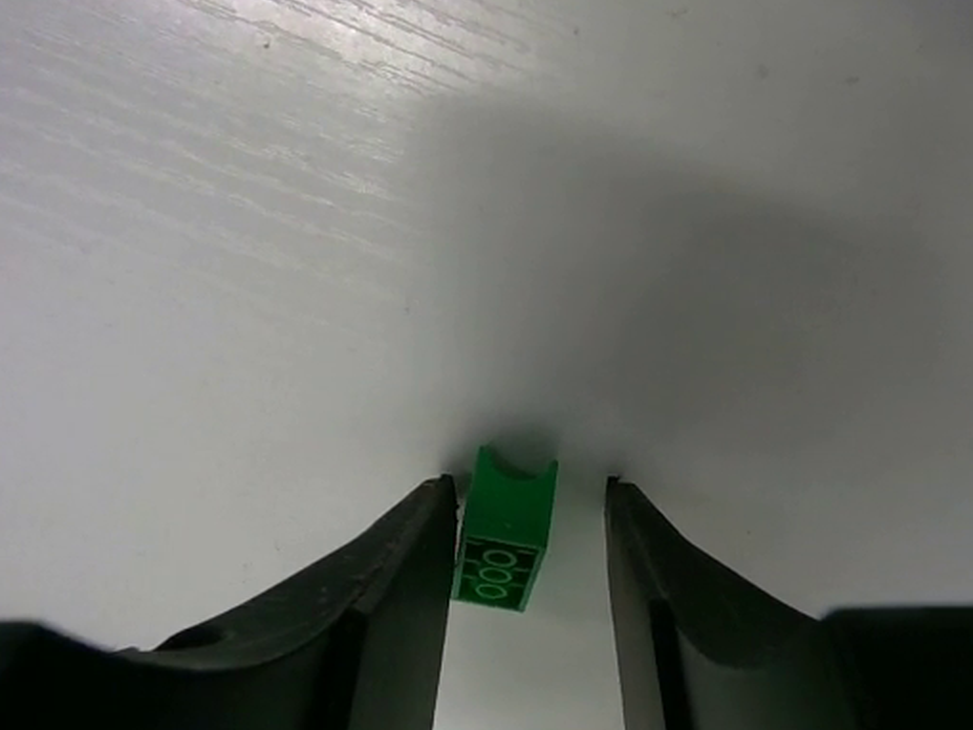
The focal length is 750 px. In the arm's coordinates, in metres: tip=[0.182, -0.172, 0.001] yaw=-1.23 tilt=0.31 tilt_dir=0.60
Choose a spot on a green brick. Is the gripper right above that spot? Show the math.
Green brick: pixel (501, 534)
Where the gripper would land: (529, 501)
Gap right in the picture ~ -0.002 m
Gap up in the picture ~ 0.005 m, ignoring height (the point only appears below the landing spot because of the viewpoint)
Picture right, in the arm's axes = (cos(yaw), sin(yaw)) = (cos(-1.23), sin(-1.23)) = (0.334, -0.942)
Picture up, in the arm's axes = (-sin(yaw), cos(yaw)) = (0.942, 0.334)
Move = gap right * picture right + gap up * picture up = -0.002 * (0.334, -0.942) + 0.005 * (0.942, 0.334) = (0.004, 0.004) m
Goal = tip + move = (0.182, -0.172) + (0.004, 0.004) = (0.186, -0.168) m
Distance to move = sqrt(0.004**2 + 0.004**2) = 0.006 m
Lined up (within 0.02 m)? 0.006 < 0.02, so yes
